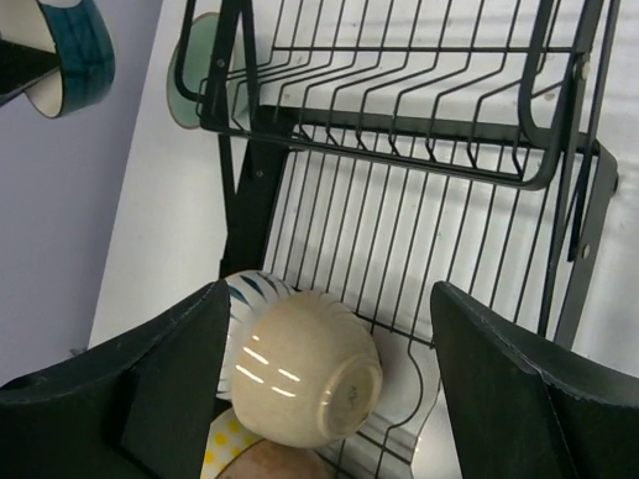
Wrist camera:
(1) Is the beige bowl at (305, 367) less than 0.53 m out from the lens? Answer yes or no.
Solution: Yes.
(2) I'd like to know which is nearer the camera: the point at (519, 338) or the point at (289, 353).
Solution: The point at (519, 338).
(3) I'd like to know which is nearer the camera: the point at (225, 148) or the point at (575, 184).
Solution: The point at (575, 184).
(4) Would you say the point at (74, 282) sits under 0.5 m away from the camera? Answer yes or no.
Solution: No.
